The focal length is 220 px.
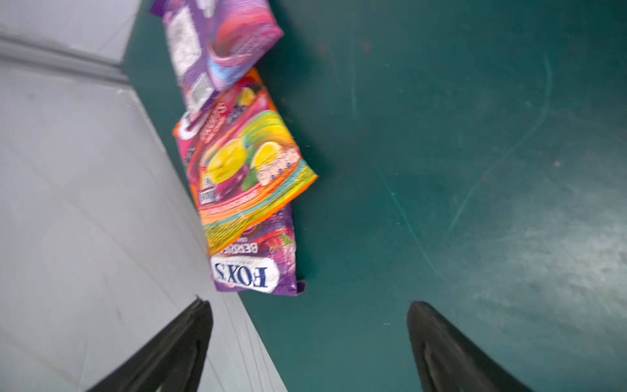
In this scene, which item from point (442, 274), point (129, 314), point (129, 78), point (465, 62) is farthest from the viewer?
point (129, 78)

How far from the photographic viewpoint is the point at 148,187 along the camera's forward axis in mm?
320

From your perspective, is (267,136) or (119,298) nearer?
(267,136)

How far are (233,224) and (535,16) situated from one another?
0.821 ft

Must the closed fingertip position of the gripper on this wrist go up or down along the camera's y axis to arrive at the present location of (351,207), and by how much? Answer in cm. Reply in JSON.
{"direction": "up", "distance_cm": 3.7}

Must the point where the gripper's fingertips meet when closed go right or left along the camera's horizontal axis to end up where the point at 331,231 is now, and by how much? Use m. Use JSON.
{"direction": "right", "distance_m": 0.020}

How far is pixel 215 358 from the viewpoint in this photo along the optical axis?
26.1 cm

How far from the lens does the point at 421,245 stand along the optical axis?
0.167 metres

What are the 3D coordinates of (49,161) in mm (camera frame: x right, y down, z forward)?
(-306, -31, 257)

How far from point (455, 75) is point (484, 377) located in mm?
149

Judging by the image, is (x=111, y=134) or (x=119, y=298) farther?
(x=111, y=134)

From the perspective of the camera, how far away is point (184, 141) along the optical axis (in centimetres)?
24.7

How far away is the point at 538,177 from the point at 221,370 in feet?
1.116

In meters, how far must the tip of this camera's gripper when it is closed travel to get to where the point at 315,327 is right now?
0.160

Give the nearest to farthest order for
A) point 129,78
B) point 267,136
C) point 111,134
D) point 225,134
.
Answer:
1. point 267,136
2. point 225,134
3. point 111,134
4. point 129,78

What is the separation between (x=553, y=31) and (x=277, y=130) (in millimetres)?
179

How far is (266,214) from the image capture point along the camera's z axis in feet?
0.655

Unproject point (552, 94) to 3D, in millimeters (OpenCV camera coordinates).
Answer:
(134, -49, 121)

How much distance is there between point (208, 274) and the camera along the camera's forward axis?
313mm

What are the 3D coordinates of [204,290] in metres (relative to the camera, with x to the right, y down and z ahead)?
(-0.143, 0.128, 0.299)

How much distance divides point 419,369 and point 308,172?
0.131 meters

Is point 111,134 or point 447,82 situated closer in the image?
point 447,82

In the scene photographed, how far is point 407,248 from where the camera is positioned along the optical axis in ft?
0.565

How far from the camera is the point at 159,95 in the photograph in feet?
1.015

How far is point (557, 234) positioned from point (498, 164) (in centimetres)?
4.9

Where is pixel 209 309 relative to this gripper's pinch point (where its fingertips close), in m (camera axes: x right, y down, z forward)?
(-0.043, -0.003, -0.002)

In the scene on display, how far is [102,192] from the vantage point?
0.277m
